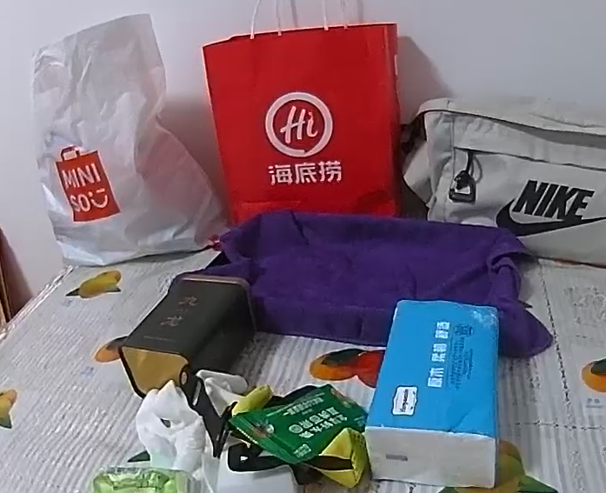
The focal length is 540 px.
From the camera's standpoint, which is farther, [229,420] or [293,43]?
[293,43]

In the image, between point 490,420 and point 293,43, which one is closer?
point 490,420

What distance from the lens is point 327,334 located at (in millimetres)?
513

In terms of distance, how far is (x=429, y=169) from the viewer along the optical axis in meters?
0.669

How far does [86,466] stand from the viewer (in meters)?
0.400

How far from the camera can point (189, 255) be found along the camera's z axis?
2.404 ft

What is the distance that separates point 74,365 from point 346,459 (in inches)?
13.67

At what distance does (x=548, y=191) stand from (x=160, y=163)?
478 mm

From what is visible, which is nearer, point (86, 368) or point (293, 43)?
point (86, 368)

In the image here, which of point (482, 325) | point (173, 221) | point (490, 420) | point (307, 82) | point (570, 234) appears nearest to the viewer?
point (490, 420)

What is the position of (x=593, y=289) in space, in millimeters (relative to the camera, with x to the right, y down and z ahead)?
(324, 40, 538)

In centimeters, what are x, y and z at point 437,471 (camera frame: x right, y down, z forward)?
(9.0, 15.3, 33.4)

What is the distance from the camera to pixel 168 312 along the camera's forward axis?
0.482m

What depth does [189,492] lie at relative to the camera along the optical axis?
1.107ft

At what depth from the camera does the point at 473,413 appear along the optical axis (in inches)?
12.92

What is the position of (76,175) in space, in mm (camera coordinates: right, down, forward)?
(-298, -102, 656)

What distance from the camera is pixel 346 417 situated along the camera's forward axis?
387 millimetres

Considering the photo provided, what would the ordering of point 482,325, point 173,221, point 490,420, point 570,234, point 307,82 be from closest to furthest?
1. point 490,420
2. point 482,325
3. point 570,234
4. point 307,82
5. point 173,221

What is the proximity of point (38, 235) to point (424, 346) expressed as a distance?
841 millimetres

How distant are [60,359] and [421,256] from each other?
0.440m

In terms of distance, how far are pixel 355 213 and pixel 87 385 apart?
396 mm

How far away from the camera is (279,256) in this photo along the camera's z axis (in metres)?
0.682

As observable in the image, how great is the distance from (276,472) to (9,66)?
87.2cm
